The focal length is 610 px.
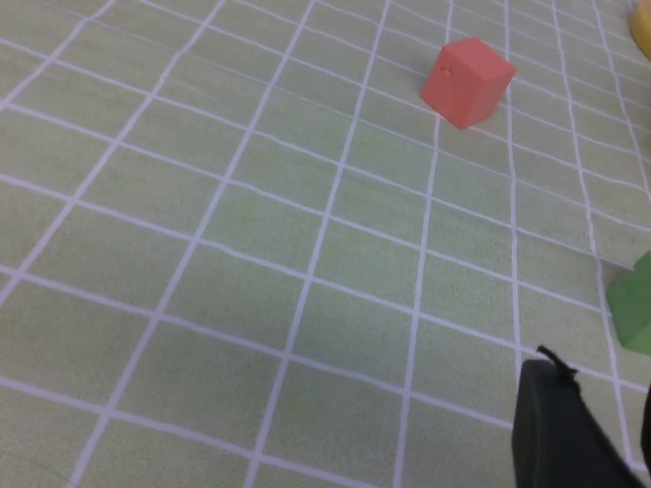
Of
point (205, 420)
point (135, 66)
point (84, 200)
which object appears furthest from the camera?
point (135, 66)

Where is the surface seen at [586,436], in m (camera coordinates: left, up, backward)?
(-0.036, -0.027, -0.082)

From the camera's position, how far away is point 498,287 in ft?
0.92

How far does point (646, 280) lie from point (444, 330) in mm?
101

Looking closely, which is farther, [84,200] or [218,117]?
[218,117]

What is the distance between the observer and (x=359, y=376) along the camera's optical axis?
226mm

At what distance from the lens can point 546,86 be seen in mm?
432

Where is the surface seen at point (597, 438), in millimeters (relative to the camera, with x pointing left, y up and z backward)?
(-37, -27, -82)

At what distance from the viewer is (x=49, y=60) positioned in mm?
294

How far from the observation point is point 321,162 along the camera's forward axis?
30.3 centimetres

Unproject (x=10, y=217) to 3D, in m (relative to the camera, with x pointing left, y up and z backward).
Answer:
(0.114, 0.010, -0.232)

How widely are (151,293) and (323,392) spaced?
7.1cm

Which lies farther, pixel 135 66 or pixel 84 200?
pixel 135 66

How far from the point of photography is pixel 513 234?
310mm

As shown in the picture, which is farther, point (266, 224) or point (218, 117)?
point (218, 117)

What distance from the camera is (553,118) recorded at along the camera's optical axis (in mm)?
403

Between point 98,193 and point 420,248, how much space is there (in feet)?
0.46

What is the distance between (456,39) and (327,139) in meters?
0.18

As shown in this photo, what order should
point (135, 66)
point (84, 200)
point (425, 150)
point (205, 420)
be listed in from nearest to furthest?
point (205, 420) < point (84, 200) < point (135, 66) < point (425, 150)

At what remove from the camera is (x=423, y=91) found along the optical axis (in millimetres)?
368

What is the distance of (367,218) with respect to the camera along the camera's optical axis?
285 mm

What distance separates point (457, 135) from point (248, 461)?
0.758 feet

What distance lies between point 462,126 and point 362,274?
14.4cm
